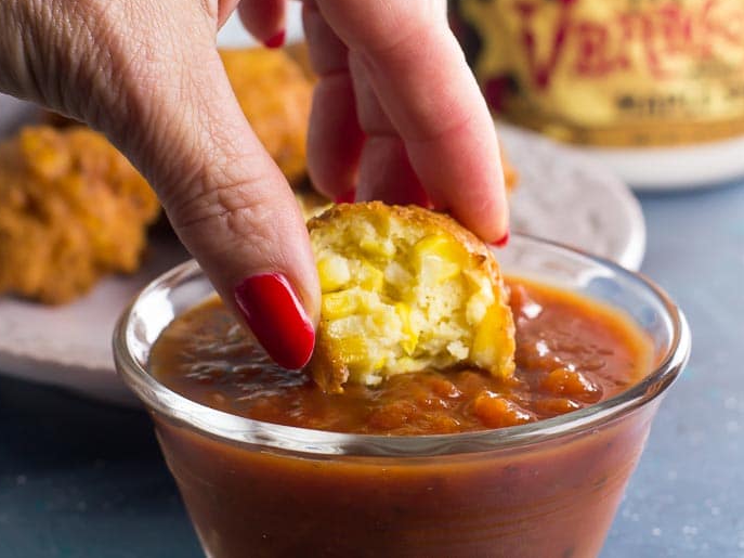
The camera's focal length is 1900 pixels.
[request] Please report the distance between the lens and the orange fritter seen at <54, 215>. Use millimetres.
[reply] Looks like 448mm.
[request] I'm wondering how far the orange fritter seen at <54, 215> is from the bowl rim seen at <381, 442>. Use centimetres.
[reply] It's about 19.7cm.
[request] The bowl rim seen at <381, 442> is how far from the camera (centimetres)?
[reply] Approximately 27.1cm.
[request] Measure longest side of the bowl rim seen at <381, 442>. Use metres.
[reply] Best guess, 0.079m.
